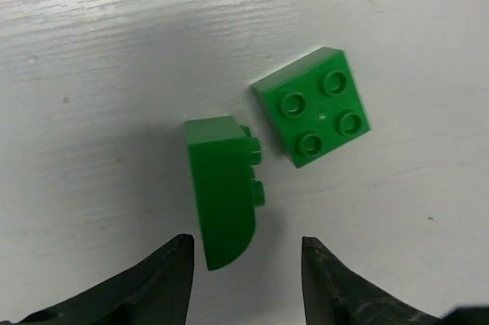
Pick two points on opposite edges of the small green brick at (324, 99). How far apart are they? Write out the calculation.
Physical size: about 3.2 cm
Edge pixels: (274, 126), (354, 84)
Size in the image = sqrt((354 - 274)^2 + (126 - 84)^2) = 90 px
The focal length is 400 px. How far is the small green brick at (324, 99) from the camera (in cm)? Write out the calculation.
Depth = focal length * physical size / size in the image = 400 * 3.2 / 90 = 14.2 cm
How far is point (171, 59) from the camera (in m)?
0.143
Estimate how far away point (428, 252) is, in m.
0.203
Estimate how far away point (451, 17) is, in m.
0.158
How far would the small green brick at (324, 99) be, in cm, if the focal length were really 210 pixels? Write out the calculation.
Depth = focal length * physical size / size in the image = 210 * 3.2 / 90 = 7.5 cm
